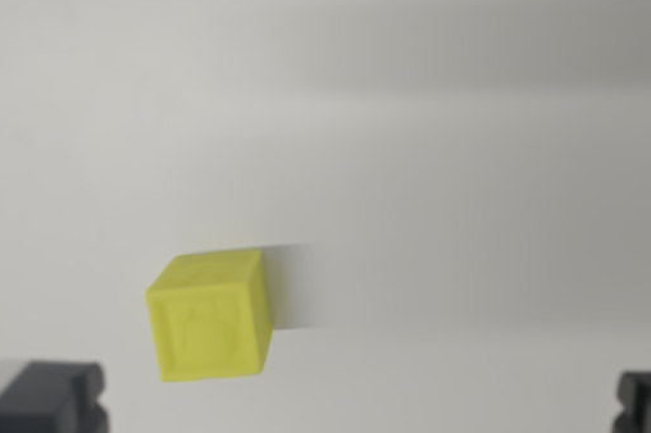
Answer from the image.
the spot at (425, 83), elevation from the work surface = 0.000 meters.
